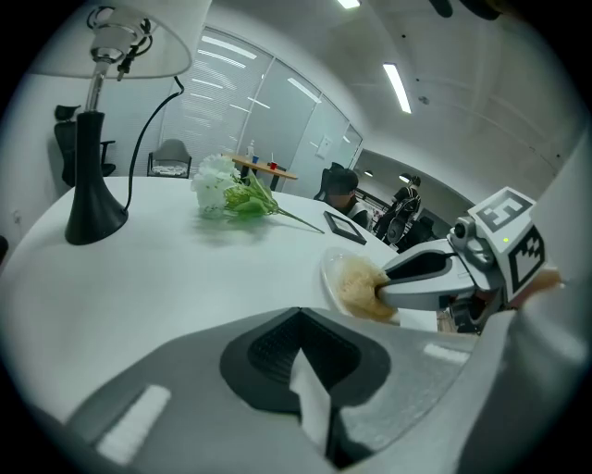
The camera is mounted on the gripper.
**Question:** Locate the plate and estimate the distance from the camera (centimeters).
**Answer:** (330, 269), 21 centimetres

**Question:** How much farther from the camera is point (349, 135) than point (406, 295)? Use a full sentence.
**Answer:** The front-to-back separation from point (406, 295) back to point (349, 135) is 274 centimetres.

